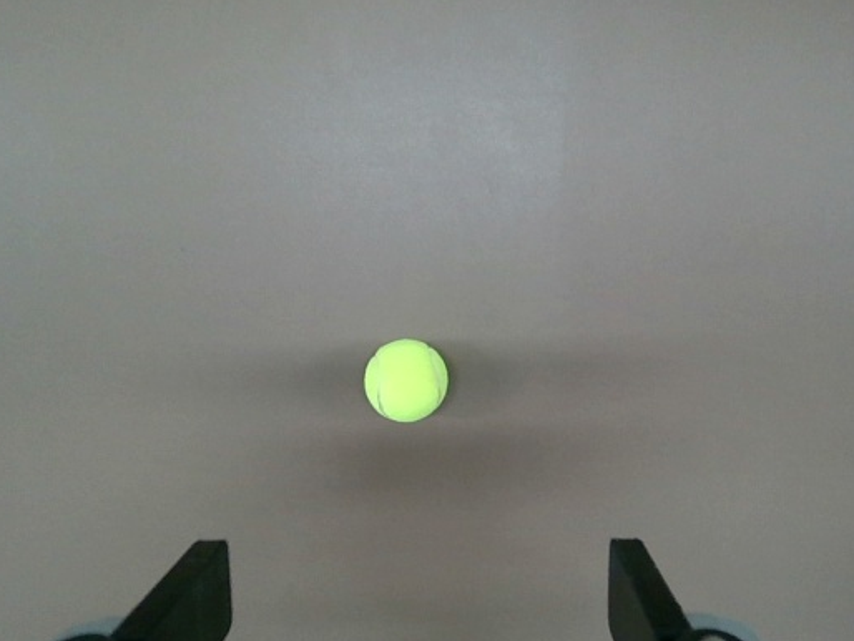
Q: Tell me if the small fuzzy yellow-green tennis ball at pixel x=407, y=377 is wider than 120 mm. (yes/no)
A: No.
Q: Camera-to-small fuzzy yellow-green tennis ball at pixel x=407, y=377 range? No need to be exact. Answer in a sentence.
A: By my estimate, the small fuzzy yellow-green tennis ball at pixel x=407, y=377 is 474 mm from the camera.
